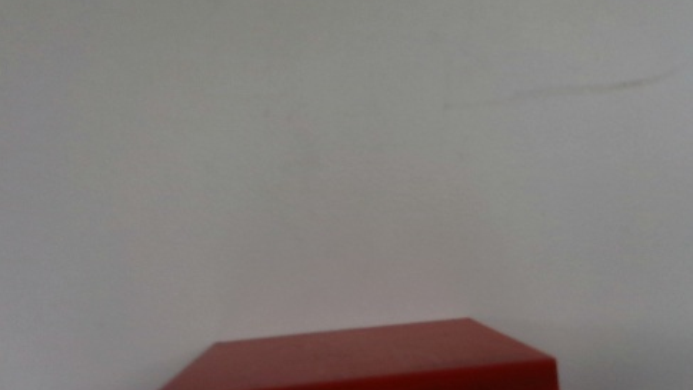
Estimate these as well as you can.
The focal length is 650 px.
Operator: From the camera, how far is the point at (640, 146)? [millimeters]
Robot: 119
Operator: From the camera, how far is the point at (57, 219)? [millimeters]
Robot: 132
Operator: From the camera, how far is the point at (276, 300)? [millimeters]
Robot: 129
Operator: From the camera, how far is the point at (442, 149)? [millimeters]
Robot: 121
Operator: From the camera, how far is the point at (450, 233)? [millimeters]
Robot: 122
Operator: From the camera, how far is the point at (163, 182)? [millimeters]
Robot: 130
